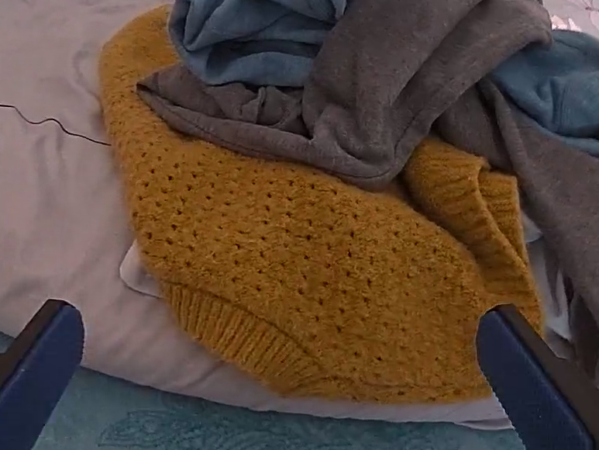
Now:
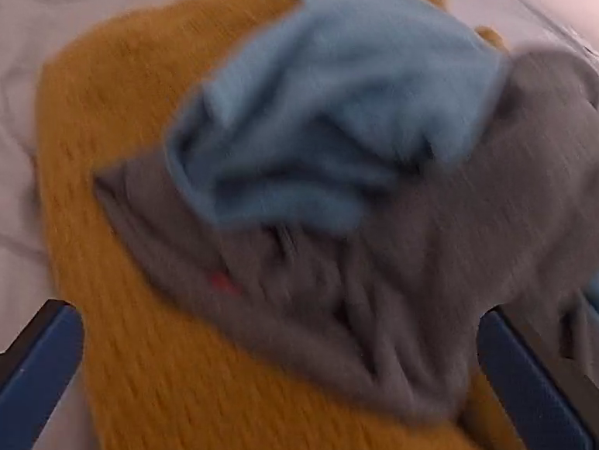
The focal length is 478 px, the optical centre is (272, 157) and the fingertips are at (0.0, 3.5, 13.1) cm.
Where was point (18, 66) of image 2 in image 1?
[84, 49]
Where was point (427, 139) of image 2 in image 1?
out of view
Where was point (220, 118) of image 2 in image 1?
[195, 4]
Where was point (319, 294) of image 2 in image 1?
[284, 117]
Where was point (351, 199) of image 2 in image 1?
[300, 55]
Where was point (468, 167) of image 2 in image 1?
[363, 8]
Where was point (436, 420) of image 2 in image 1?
[368, 174]
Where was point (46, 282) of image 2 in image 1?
[107, 153]
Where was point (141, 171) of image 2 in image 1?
[167, 73]
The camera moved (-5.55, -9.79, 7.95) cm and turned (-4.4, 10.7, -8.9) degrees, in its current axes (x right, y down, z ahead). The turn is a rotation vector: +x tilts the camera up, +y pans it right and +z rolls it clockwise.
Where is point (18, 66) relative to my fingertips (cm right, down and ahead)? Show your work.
In image 1: (84, 49)
Lens distortion: large, but it mostly cancels out here
Without the rotation = (84, 49) rotated by (4.4, -10.7, 8.9) degrees = (-9, -42)
Disparity in y = -42 − 66 = -108 px
Pixels from centre = -42 − 157 = -199 px
Depth = (focal length × move down − pixels from centre × move ahead) / disparity = (478 × (-9.79) − (-199) × 7.95) / (-108) = (-4679.62 − (-1582.05)) / (-108) = -3097.57 / (-108) = 28.7 cm
Right of the camera ≈ -17.2 cm
Down from the camera ≈ -6.2 cm
From the fingertips = (right, down, depth) − fingertips = (-17.2, -6.2, 28.7) − (0.0, 3.5, 13.1) = (-17.2, -9.7, 15.6) cm
Would the fingertips close on that exact spot? no
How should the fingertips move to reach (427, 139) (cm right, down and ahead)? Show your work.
In image 1: out of view, so can't triangulate
Depth ≈ 16.6 cm
Right of the camera ≈ 5.6 cm
Down from the camera ≈ -0.6 cm
From the fingertips = (right, down, depth) − fingertips = (5.6, -0.6, 16.6) − (0.0, 3.5, 13.1) = (5.6, -4.1, 3.5) cm
Would the fingertips close on that exact spot? no
